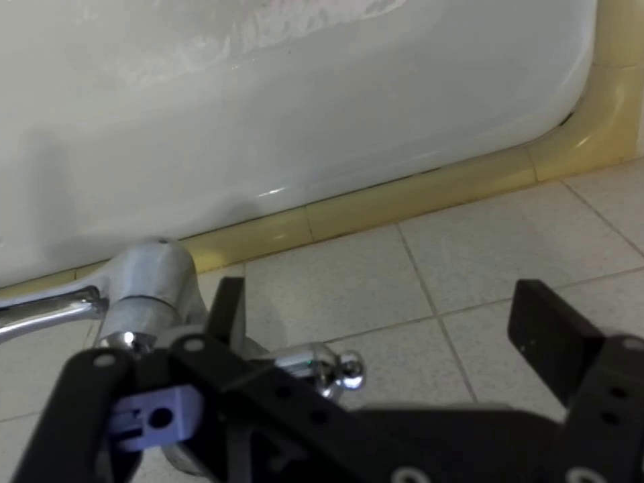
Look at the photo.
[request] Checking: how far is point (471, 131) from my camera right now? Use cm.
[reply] Maybe 33.9 cm.
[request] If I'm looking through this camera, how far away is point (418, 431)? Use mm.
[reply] That's 90 mm.
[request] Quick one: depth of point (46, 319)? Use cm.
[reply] 18.7 cm or so.
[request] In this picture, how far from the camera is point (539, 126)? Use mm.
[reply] Roughly 338 mm from the viewpoint.
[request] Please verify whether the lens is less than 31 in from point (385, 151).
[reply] yes
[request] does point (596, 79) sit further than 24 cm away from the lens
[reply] yes
